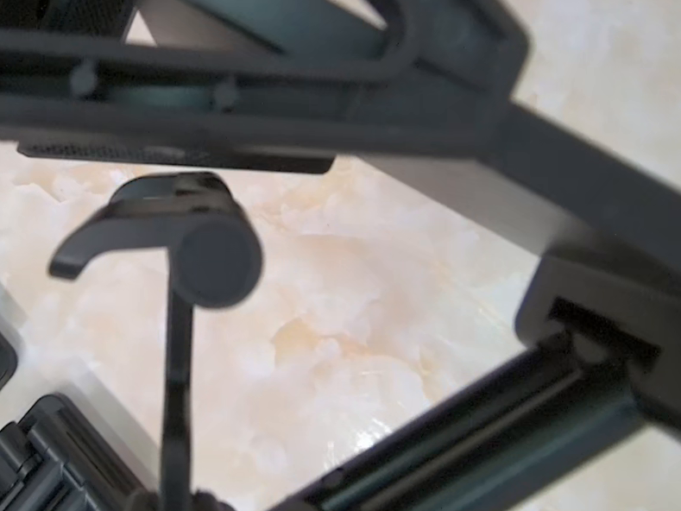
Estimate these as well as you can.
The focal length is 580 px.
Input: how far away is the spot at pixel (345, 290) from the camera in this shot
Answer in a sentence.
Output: The spot at pixel (345, 290) sits about 255mm away.
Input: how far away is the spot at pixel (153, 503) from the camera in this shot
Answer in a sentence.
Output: The spot at pixel (153, 503) sits about 88mm away.
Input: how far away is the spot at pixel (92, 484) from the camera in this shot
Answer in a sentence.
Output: The spot at pixel (92, 484) sits about 208mm away.
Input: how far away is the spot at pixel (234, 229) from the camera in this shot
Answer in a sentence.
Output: The spot at pixel (234, 229) sits about 81mm away.
